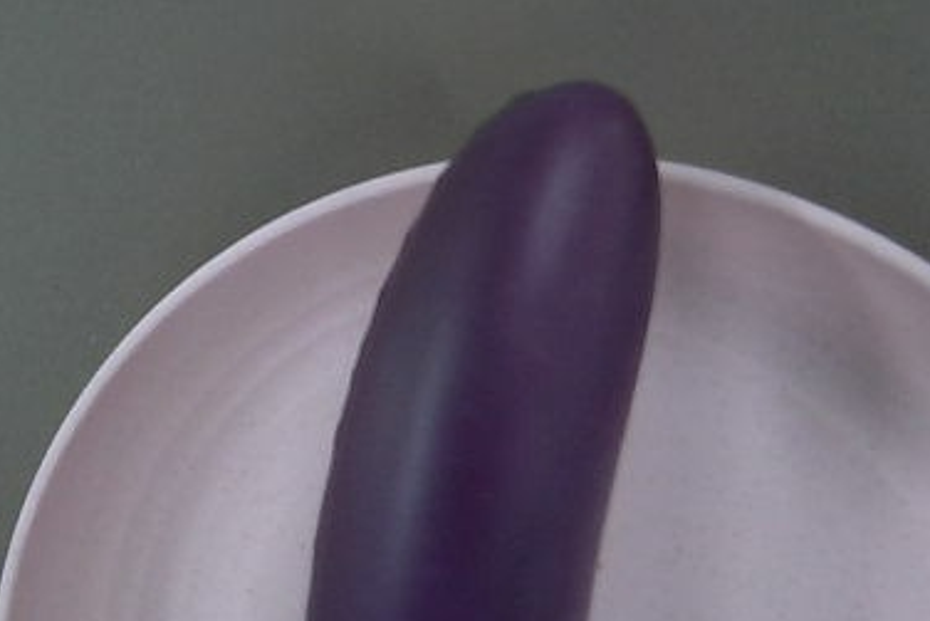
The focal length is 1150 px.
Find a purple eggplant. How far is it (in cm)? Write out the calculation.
Pixel: (478, 434)
Opposite edges: (331, 467), (605, 508)
Size in pixels = sqrt((605 - 331)**2 + (508 - 467)**2) = 277 px
Real size ~ 3.8 cm
Depth = focal length * real size / size in pixels = 1150 * 3.8 / 277 = 15.8 cm
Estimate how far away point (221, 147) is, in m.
0.226
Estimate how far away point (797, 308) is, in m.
0.185
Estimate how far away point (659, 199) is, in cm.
16.7
